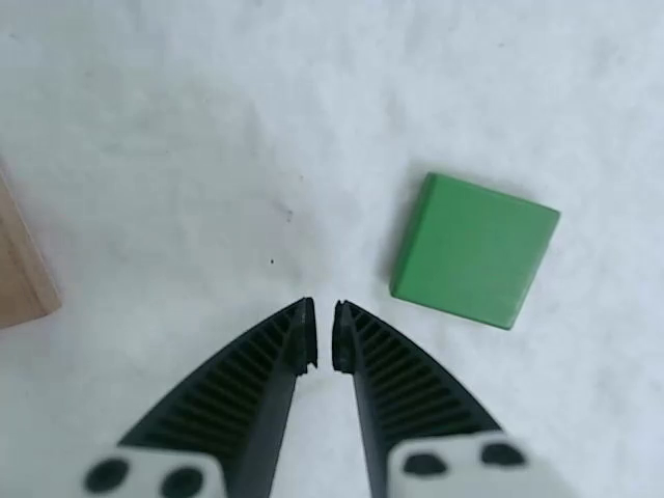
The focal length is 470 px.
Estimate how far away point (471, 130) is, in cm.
12.6
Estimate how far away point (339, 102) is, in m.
0.125
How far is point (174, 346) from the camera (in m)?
0.143
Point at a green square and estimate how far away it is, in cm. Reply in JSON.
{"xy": [474, 250], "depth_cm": 12.6}
